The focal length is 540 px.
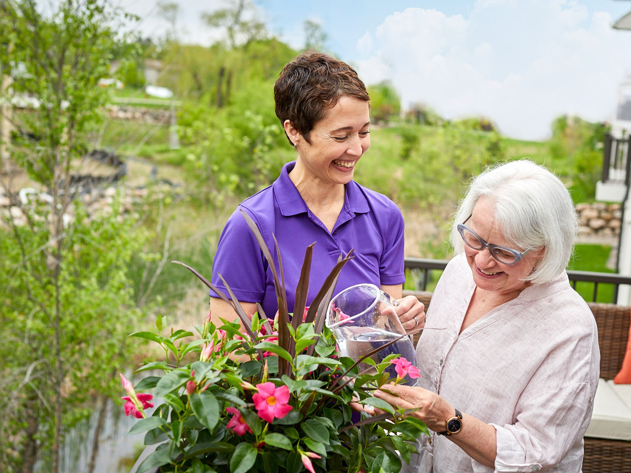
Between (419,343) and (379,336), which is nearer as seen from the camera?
(379,336)

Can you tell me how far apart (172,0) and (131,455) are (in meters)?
6.52

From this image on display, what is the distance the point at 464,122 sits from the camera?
7.65 meters

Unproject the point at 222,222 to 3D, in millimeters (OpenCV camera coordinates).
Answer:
(-1047, -152, 6085)

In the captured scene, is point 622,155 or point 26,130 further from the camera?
point 622,155

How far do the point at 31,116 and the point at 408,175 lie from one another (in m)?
5.69

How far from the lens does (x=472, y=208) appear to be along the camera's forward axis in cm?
115

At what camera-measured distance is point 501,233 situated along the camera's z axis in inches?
41.1

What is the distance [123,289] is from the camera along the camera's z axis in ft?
10.9

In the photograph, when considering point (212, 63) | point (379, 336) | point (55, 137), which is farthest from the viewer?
point (212, 63)

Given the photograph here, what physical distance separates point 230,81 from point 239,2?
4.16 ft

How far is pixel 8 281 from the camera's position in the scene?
260 centimetres

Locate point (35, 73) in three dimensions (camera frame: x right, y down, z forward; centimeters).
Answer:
(-138, -81, 269)

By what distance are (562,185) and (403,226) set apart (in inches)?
18.5

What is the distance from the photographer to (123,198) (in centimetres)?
345

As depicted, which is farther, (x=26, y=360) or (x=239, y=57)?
(x=239, y=57)

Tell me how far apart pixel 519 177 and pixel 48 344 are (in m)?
2.60

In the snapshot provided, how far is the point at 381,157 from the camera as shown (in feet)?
26.0

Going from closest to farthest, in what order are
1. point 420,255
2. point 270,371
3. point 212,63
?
point 270,371, point 420,255, point 212,63

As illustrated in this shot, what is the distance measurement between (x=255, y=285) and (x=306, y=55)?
53 centimetres

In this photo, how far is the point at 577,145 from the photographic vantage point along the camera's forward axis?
28.8 ft

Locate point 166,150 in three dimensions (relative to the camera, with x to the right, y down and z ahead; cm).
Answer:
(-251, -145, 912)

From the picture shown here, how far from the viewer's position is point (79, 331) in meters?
2.88
